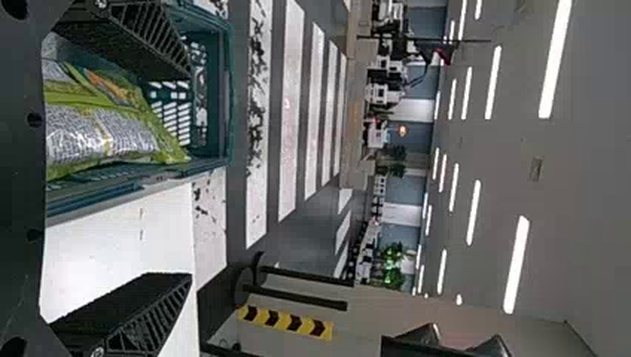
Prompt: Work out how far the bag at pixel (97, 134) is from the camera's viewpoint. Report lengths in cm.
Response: About 31.2 centimetres from the camera.

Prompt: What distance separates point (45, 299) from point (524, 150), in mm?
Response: I get 4705 millimetres.

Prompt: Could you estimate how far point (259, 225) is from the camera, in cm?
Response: Looks like 291.7 centimetres.

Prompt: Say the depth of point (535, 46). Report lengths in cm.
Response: I'd say 406.2 centimetres.

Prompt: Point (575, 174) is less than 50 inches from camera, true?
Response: no

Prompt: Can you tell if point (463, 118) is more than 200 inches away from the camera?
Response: yes

